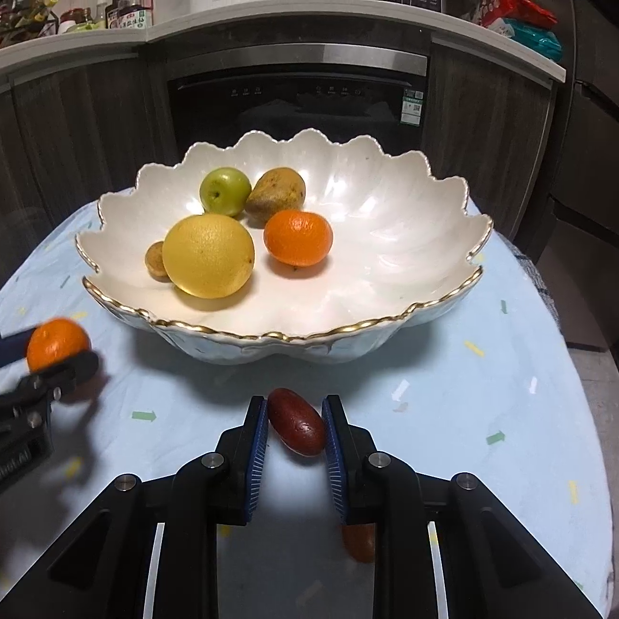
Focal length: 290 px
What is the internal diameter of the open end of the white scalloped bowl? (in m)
0.276
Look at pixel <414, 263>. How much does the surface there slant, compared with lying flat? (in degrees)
37
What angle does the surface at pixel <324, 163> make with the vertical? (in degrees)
34
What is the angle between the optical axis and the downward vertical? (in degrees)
44
